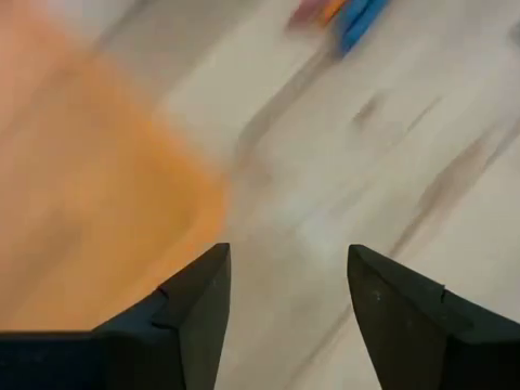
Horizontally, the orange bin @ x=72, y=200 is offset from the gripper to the left.
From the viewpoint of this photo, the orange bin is 190 mm away.
